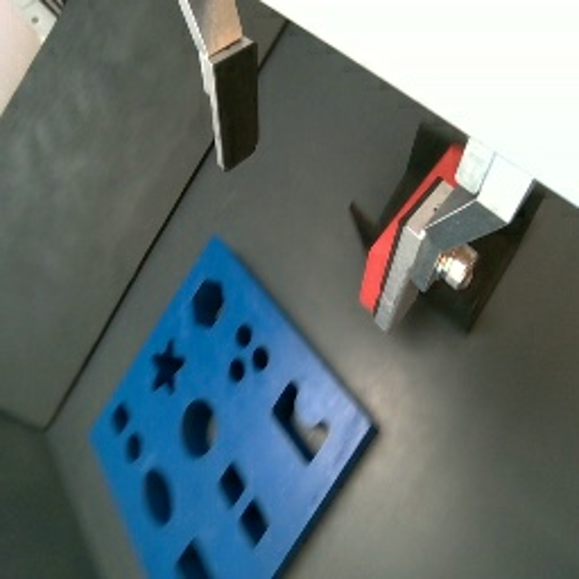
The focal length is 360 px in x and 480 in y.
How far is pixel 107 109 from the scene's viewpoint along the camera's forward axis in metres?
0.45

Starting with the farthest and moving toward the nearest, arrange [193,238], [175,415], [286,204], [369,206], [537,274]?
[193,238] > [286,204] > [369,206] > [175,415] > [537,274]

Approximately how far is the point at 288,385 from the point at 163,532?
16.3cm

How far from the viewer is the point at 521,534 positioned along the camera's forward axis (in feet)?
0.90

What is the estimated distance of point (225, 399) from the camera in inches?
13.66

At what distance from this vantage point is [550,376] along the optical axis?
0.955 ft

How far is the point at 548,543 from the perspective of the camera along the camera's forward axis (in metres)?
0.27

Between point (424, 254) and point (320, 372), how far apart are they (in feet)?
0.73

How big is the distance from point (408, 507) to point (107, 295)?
422mm

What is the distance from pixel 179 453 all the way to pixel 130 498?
0.07m

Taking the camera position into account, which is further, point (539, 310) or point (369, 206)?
point (369, 206)

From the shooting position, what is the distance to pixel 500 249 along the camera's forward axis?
1.055ft

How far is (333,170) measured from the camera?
41.7cm

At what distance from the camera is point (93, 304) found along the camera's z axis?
1.600ft

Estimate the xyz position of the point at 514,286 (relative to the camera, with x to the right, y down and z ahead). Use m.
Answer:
(0.209, -0.004, 0.317)

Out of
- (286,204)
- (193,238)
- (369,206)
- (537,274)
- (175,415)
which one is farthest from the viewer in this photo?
(193,238)

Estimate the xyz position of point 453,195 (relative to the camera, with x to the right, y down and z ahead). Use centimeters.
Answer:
(4.7, -2.0, 9.8)

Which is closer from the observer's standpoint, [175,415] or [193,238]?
[175,415]

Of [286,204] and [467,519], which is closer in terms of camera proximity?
[467,519]

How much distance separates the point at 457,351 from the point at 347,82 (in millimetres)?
275

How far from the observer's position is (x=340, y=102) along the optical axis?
0.43m

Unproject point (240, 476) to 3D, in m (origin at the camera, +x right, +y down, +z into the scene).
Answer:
(-0.043, 0.143, 0.365)

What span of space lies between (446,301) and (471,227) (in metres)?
0.22
